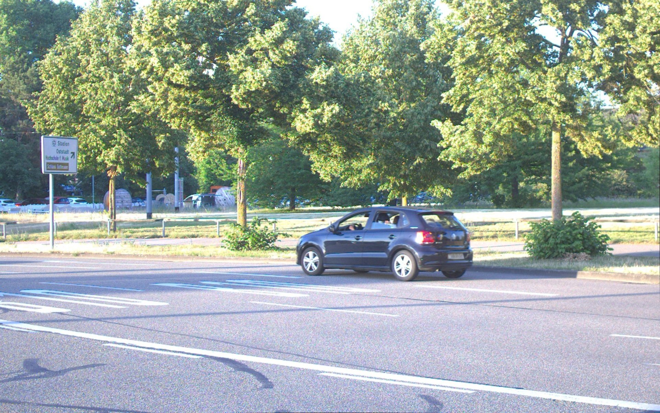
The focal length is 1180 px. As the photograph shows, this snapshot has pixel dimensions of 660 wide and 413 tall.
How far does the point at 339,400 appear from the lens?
9022 mm

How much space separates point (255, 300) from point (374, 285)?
3.89 meters

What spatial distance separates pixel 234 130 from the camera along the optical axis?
110 feet

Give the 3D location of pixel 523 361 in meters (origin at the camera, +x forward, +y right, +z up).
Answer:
(11.22, 1.87, -1.51)

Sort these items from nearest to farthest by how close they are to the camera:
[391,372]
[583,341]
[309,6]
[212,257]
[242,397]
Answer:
1. [242,397]
2. [391,372]
3. [583,341]
4. [212,257]
5. [309,6]

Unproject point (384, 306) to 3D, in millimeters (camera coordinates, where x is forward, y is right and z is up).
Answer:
(17073, 823, -1499)

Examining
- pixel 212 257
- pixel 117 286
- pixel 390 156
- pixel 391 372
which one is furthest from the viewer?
pixel 390 156

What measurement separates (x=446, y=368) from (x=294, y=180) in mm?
67743

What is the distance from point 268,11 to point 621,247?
11.6 metres

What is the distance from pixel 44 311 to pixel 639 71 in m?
15.4

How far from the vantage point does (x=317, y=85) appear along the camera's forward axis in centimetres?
3238

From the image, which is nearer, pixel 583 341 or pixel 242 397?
pixel 242 397

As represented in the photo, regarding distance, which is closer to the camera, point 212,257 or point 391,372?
point 391,372

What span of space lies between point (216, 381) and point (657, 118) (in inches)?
716

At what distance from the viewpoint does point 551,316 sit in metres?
15.8

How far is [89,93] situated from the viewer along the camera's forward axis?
45753 mm

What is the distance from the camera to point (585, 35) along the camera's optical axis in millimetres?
27733

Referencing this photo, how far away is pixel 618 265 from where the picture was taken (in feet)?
82.4

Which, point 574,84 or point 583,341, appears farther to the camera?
point 574,84

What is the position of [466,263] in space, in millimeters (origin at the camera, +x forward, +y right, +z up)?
(21719, 2556, -1115)

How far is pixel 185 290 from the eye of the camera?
19961 millimetres

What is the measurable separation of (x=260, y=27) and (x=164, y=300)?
52.9ft

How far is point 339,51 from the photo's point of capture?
109 ft
